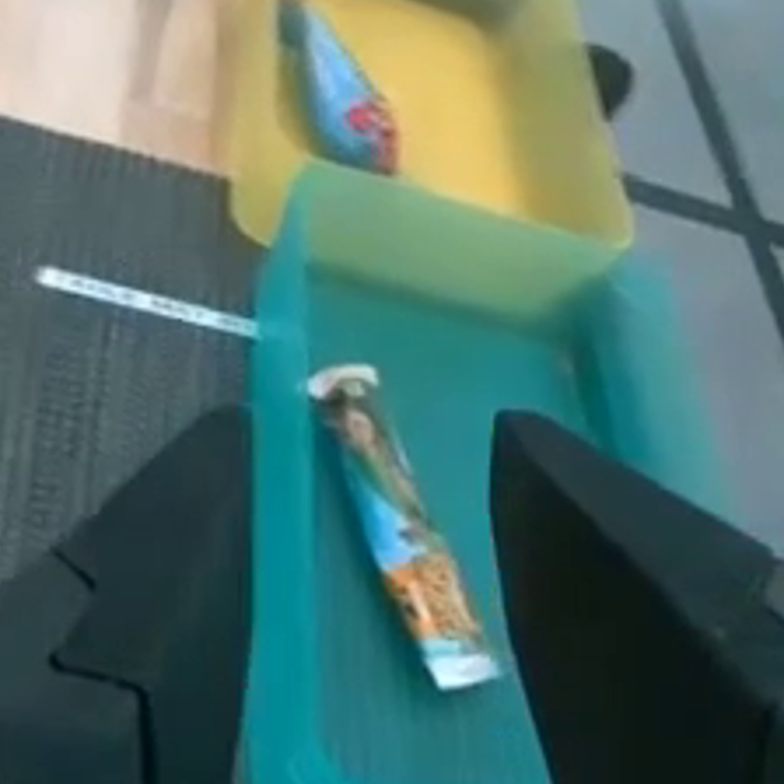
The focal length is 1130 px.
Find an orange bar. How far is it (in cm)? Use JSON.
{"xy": [393, 533], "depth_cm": 43.7}
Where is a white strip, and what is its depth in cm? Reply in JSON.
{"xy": [145, 302], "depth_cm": 48.6}
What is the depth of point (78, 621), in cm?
6.6
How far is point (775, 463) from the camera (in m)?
1.845
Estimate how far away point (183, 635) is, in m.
0.071
